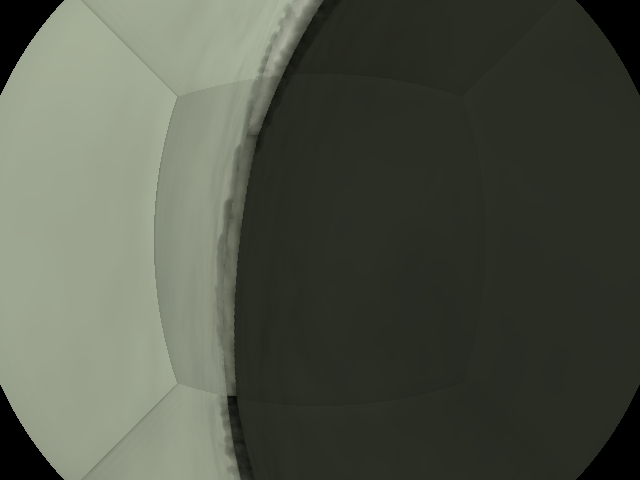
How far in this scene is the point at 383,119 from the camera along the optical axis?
116 millimetres

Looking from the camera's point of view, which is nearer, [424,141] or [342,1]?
[424,141]

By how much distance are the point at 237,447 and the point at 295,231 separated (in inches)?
73.72

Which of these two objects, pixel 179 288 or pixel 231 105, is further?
pixel 231 105

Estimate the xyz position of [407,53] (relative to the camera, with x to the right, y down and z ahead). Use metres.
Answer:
(0.057, -0.122, 0.091)

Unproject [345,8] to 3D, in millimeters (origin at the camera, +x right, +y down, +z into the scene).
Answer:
(43, -386, 197)

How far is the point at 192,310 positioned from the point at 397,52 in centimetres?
23.4

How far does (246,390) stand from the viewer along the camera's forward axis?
68.6 cm

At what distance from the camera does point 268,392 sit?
1.047 feet

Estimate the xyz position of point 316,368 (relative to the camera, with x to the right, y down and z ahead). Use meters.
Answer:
(-0.003, 0.111, 0.160)

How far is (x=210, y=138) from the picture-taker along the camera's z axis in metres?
0.112

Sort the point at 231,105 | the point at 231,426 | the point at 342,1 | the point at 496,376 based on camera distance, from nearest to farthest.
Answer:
the point at 496,376
the point at 231,105
the point at 342,1
the point at 231,426

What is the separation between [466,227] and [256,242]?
22.33 inches

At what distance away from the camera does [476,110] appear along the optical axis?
58 millimetres

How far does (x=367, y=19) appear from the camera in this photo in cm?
13.6

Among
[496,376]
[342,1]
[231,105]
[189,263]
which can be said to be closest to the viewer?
[496,376]

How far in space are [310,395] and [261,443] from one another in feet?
1.746

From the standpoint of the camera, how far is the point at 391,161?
108 millimetres

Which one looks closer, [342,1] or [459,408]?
[459,408]

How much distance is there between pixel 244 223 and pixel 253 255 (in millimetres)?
699

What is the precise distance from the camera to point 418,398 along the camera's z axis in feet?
0.222

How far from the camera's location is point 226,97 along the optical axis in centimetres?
12.0

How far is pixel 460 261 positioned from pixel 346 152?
0.123 meters
